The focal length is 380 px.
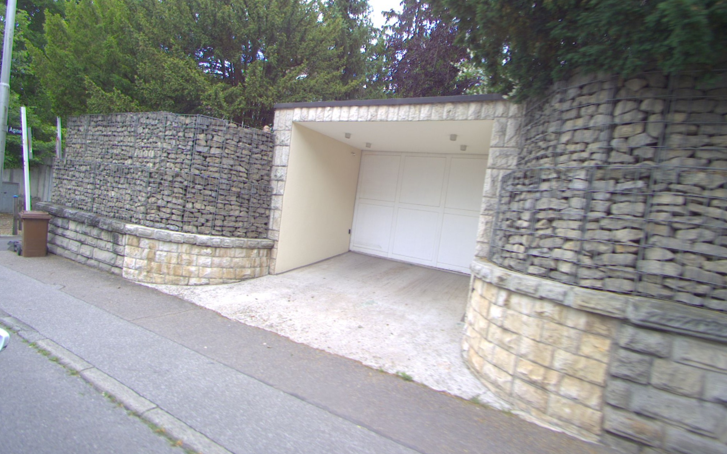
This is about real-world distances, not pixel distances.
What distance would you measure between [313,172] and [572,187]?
221 inches

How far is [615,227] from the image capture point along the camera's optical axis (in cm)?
311

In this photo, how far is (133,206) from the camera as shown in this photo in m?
6.95

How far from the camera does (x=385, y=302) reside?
616 centimetres

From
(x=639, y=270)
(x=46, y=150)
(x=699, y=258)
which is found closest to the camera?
(x=699, y=258)

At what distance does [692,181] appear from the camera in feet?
9.40

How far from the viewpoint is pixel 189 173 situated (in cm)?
670

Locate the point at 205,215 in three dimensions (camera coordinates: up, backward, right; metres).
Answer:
(0.19, -6.73, -2.80)

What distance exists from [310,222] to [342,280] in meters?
1.59

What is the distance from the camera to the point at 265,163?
7.46 m

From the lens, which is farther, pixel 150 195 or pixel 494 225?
pixel 150 195

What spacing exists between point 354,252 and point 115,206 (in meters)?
5.22

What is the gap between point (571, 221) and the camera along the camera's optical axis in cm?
338

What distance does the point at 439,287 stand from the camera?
715 cm

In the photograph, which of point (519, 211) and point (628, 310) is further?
point (519, 211)

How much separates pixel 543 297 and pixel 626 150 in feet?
4.62

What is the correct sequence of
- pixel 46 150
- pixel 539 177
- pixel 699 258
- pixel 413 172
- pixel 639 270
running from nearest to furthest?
pixel 699 258
pixel 639 270
pixel 539 177
pixel 413 172
pixel 46 150

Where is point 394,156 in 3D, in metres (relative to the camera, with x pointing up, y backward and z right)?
(1.61, -9.06, 0.74)

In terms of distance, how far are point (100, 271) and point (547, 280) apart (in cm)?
756

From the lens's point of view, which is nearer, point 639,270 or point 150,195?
point 639,270

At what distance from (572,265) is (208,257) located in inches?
221

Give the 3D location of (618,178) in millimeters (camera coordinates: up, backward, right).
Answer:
(382, -3116, 2094)

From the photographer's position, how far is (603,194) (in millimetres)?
3184
